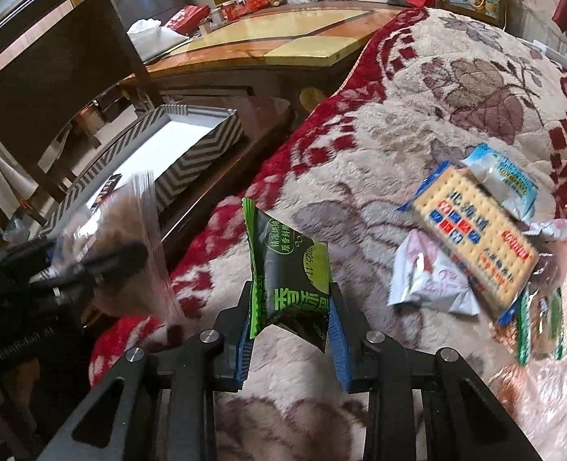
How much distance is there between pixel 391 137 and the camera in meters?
0.253

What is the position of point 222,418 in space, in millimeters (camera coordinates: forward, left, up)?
(139, 45, -134)

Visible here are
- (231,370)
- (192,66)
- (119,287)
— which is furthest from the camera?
(192,66)

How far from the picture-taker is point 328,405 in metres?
0.133

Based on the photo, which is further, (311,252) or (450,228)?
(450,228)

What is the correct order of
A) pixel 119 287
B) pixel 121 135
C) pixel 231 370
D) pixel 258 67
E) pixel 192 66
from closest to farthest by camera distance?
pixel 231 370
pixel 119 287
pixel 121 135
pixel 258 67
pixel 192 66

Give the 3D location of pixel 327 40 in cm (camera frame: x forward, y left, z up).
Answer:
(46.1, -10.1, 44.9)

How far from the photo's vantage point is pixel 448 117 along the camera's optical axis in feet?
0.914

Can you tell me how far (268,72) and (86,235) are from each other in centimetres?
56.2

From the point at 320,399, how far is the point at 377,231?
136mm

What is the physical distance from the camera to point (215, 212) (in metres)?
0.256

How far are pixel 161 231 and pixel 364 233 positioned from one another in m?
0.198

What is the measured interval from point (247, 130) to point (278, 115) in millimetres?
46

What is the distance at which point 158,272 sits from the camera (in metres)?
0.150

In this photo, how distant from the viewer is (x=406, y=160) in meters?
0.230

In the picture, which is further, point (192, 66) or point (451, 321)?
point (192, 66)

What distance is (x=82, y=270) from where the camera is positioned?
9.7 cm

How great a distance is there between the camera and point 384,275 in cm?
16.8

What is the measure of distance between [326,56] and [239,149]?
11.70 inches

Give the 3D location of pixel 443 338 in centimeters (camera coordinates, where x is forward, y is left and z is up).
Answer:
(12.7, -10.3, -7.0)

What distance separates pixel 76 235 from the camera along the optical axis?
0.404 feet

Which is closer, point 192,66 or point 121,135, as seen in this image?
point 121,135

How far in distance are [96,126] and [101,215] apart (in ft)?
8.442
